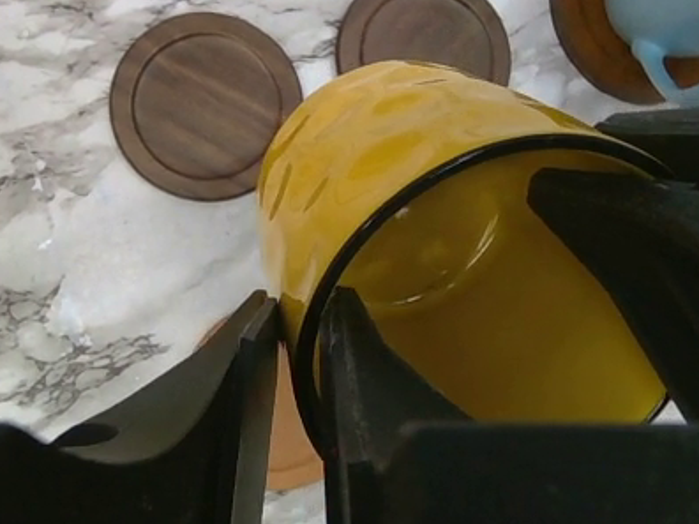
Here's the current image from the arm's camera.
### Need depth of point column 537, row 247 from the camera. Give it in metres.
~0.182 metres

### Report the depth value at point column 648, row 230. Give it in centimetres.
~12.9 centimetres

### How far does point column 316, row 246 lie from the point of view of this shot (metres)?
~0.127 metres

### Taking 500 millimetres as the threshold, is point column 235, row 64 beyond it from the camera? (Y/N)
N

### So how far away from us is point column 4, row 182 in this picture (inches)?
~12.3 inches

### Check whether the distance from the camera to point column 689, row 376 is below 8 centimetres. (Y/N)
N

